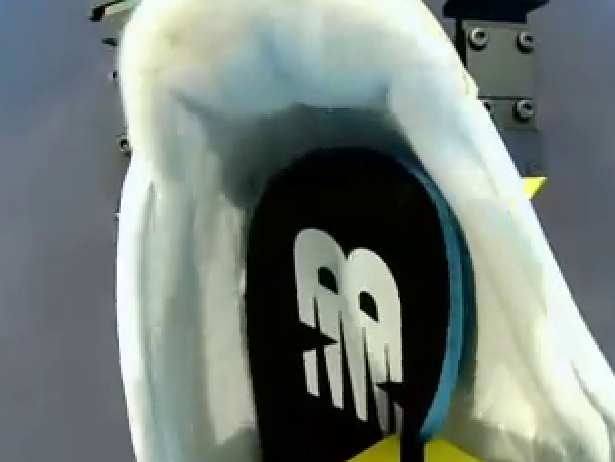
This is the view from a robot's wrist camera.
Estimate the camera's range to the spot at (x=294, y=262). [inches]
4.3

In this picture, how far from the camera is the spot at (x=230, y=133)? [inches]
3.2

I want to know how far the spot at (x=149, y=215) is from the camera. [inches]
2.9

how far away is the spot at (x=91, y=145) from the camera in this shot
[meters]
0.185

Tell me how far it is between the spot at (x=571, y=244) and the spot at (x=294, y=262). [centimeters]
11.5

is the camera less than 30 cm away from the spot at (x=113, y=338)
yep

